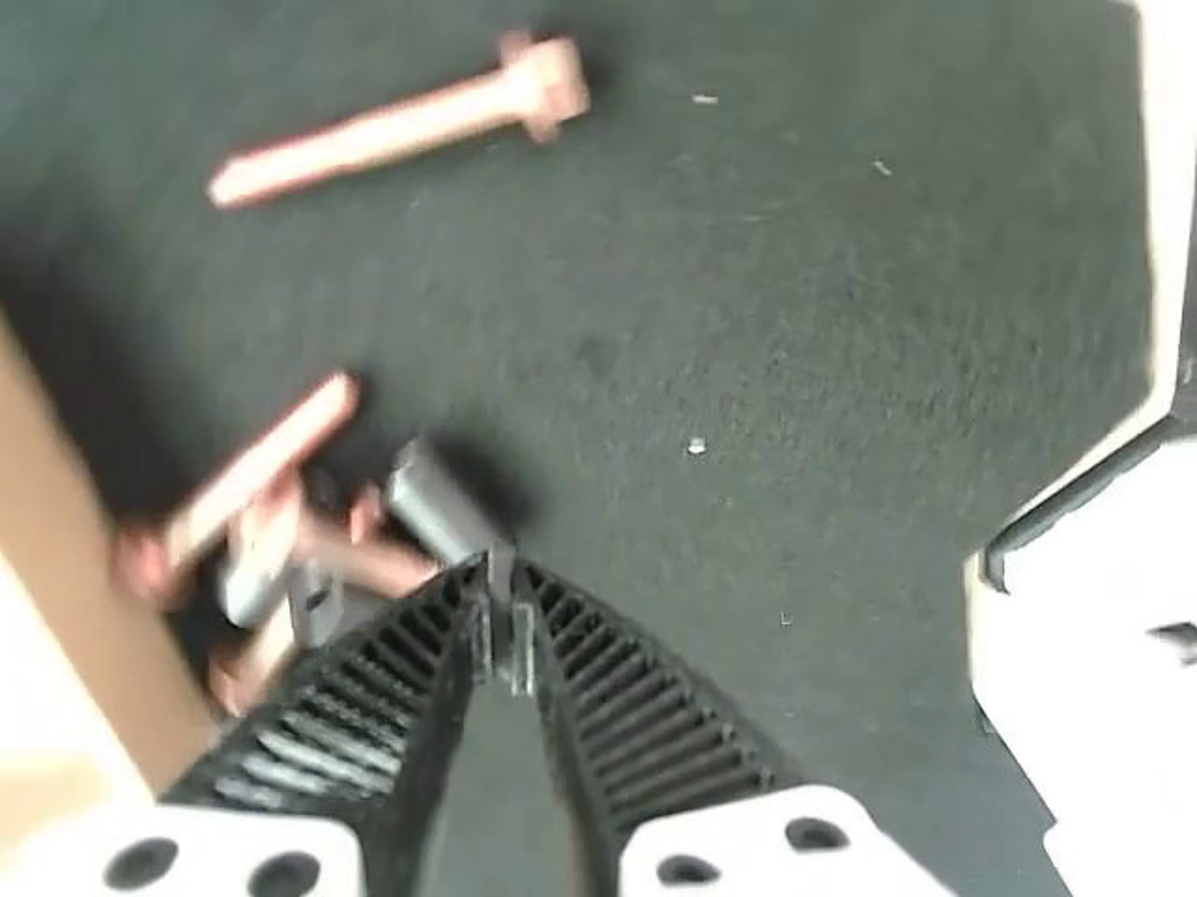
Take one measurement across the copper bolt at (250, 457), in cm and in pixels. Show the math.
Real span ≈ 7.1 cm
Endpoints: (127, 590), (318, 385)
Apparent span = √((318 − 127)² + (590 − 385)²) = 280 px
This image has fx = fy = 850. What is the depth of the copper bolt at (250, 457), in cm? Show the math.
Depth = focal length × real span / apparent span = 850 × 7.1 / 280 = 21.6 cm
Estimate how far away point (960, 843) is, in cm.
30.6
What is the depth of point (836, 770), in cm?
28.3
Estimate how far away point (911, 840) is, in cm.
30.1
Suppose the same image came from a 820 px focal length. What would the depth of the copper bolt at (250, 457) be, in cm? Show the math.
Depth = focal length × real span / apparent span = 820 × 7.1 / 280 = 20.8 cm
